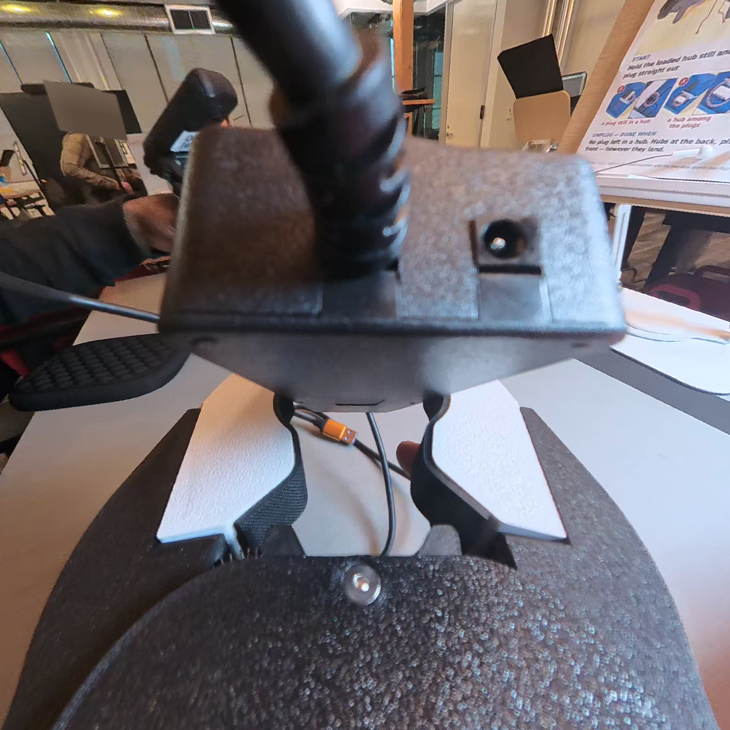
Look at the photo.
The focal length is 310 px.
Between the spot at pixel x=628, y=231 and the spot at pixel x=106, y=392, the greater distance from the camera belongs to the spot at pixel x=628, y=231.
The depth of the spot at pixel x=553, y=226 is 46 mm.
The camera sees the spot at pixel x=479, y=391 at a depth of 98 mm.
